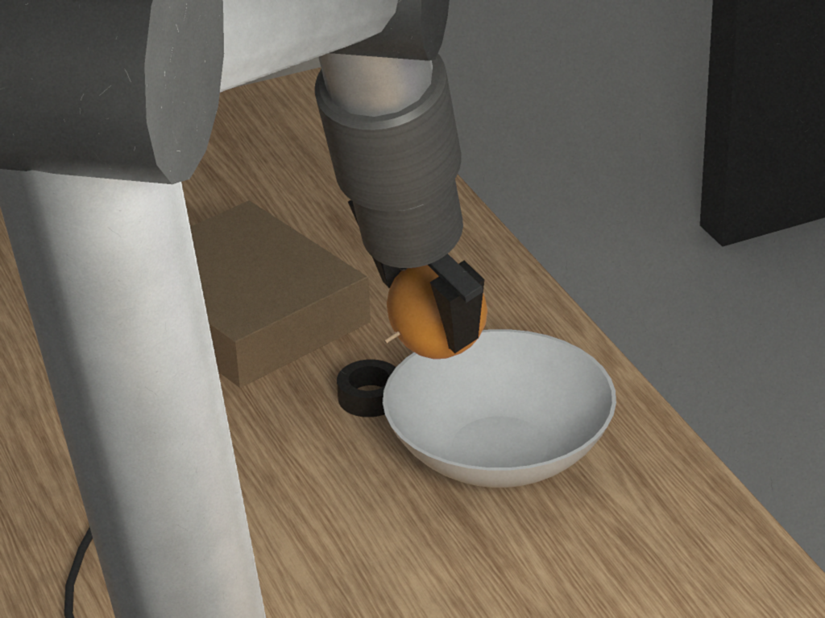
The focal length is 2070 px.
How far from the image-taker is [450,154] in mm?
1152

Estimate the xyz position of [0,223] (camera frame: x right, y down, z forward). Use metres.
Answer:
(-0.370, -0.077, 1.855)

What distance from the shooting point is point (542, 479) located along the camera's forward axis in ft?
4.917

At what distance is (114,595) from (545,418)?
815 mm

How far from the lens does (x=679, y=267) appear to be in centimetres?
315.9

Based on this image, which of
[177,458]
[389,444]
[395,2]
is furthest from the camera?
[389,444]

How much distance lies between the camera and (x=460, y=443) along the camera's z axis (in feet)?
5.145

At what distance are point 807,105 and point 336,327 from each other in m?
1.609

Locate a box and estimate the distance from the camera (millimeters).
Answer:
(271, 292), 1669 millimeters

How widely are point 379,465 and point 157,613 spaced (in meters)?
0.769

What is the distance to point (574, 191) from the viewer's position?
10.987 feet

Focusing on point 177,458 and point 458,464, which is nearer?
point 177,458

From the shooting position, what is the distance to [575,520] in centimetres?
149.8

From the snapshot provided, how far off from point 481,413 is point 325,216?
1.074 ft

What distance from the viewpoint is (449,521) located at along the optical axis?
1.501 m

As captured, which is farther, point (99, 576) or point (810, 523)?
point (810, 523)

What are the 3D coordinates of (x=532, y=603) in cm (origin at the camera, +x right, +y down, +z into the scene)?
(8.3, 20.3, 142.8)

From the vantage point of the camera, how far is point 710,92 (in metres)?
3.104
